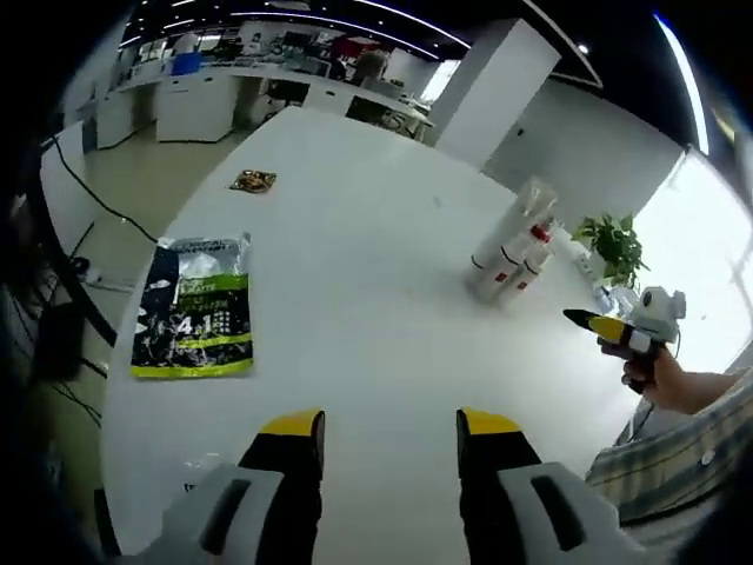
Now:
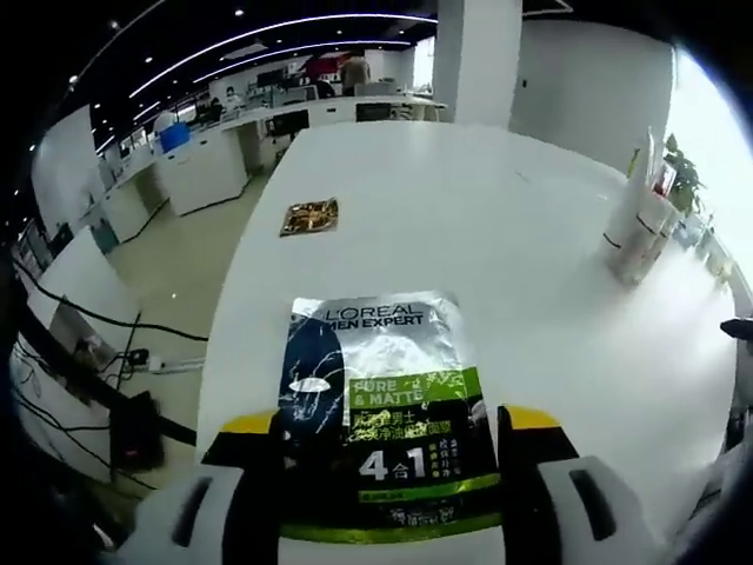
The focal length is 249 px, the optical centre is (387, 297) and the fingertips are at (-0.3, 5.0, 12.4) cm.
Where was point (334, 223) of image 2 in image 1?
[267, 190]
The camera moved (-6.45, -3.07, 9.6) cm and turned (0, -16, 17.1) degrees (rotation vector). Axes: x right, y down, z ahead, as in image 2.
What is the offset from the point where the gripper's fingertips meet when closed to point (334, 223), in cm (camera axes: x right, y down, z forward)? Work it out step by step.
Same point in image 1: (267, 190)
Lens distortion: too large to triangulate
Depth ≈ 25.0 cm
Right of the camera ≈ -5.6 cm
Down from the camera ≈ -7.8 cm
Offset = (right, down, depth) − fingertips = (-5.6, -7.8, 25.0) − (-0.3, 5.0, 12.4) = (-5.3, -12.8, 12.6) cm
Would closing now pinch that exact spot? no
